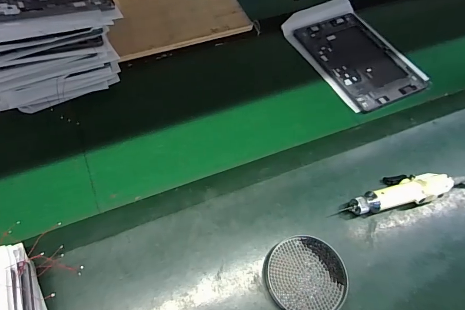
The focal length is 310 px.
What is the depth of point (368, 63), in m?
0.672
